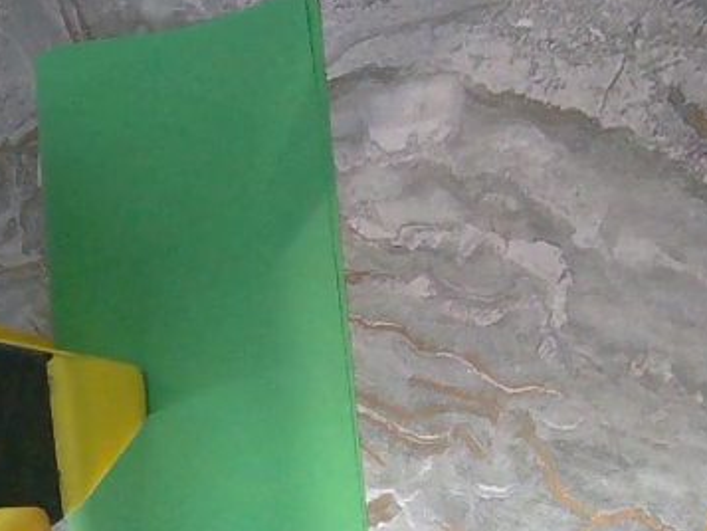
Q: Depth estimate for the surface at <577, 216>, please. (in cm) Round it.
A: 15
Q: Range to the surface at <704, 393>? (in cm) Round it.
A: 13
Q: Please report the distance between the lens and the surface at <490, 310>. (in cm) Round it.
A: 16
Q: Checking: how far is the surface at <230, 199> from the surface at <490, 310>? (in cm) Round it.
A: 8
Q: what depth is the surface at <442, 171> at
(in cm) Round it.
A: 16
